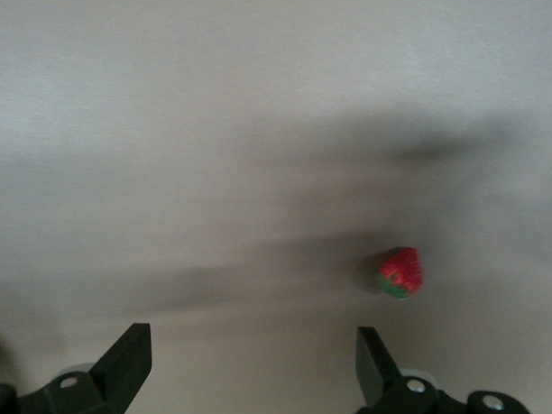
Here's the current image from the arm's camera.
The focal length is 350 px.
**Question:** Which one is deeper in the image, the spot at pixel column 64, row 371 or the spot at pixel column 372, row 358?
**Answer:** spot at pixel column 64, row 371

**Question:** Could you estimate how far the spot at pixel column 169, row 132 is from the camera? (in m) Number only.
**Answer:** 0.227

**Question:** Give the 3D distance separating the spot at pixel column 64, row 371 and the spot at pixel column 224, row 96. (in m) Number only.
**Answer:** 0.227

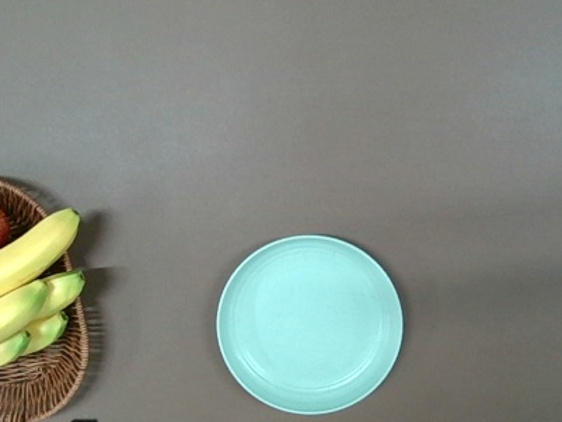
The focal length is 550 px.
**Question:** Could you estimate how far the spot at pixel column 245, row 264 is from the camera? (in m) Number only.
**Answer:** 0.573

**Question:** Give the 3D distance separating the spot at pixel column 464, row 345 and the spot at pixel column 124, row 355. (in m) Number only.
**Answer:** 0.384

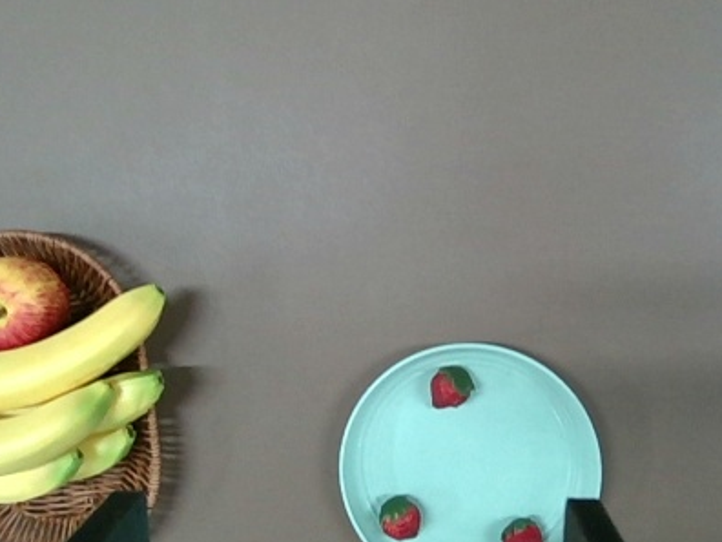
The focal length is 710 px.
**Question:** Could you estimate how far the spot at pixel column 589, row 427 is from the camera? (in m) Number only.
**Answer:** 0.517

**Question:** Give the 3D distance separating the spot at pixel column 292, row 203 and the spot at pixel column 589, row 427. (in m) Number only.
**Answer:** 0.285

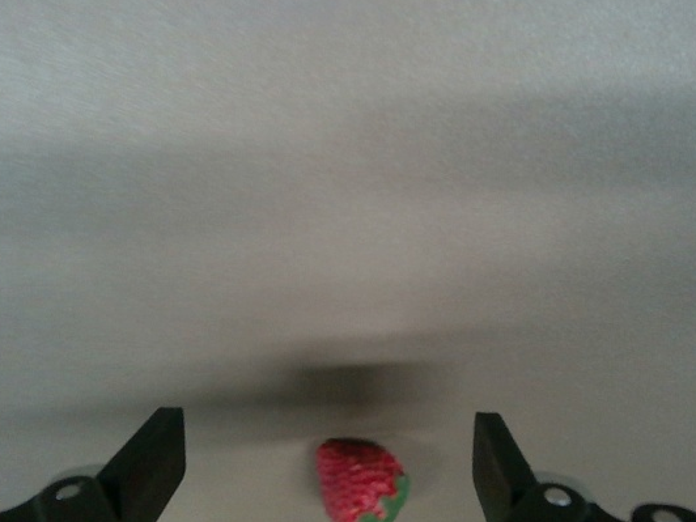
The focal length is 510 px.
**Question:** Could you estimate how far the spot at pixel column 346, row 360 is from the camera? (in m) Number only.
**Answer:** 0.184

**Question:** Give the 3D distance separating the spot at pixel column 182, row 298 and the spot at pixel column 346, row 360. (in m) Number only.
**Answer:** 0.062

